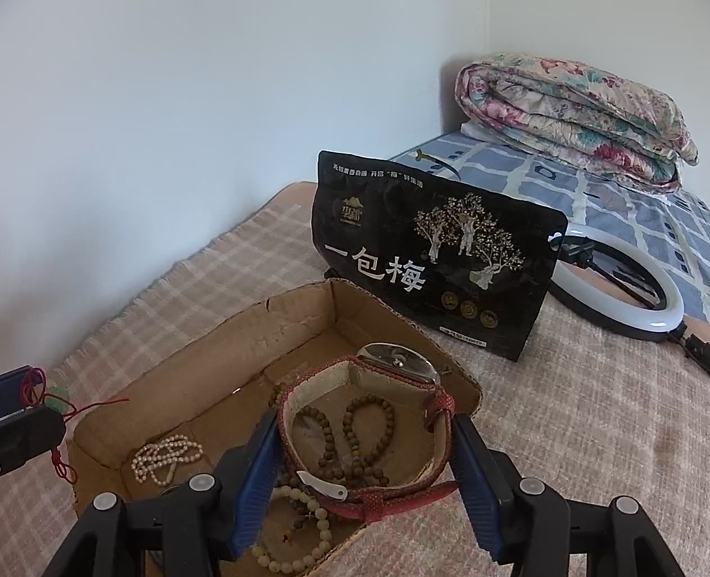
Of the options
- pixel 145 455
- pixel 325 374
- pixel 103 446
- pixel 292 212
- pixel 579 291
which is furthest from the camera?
pixel 292 212

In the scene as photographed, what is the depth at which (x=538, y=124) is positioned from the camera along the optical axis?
0.80m

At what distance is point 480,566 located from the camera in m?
0.16

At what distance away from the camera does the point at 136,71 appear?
0.28 metres

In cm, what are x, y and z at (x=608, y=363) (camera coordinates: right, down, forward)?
(25.7, 6.9, 27.5)

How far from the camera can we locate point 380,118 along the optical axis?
72.3cm

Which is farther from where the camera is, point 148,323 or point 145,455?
point 148,323

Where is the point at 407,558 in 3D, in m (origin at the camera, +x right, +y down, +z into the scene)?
(0.033, 0.169, 0.167)

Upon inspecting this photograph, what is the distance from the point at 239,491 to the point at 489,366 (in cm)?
26.5

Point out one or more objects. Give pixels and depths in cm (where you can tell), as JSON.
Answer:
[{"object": "white pearl string", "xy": [163, 455]}, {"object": "black snack bag", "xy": [432, 256], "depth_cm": 29.8}, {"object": "folded floral quilt", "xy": [574, 109], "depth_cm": 72.5}, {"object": "ring light", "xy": [636, 289]}, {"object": "red-strapped wristwatch", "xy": [397, 364], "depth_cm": 11.6}]

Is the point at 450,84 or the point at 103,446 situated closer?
the point at 103,446

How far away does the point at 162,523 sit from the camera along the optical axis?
0.06m

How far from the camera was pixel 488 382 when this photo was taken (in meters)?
0.27

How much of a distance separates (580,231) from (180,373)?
1.819 ft

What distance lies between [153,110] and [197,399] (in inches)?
13.49

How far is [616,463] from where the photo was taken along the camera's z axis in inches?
7.65

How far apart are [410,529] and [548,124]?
1013 millimetres

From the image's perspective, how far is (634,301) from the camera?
1.129ft
